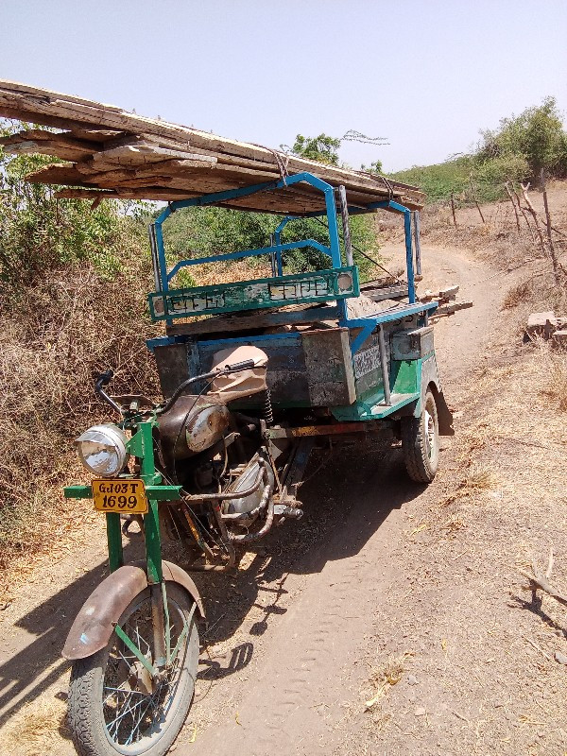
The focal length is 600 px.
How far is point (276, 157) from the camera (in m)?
4.293
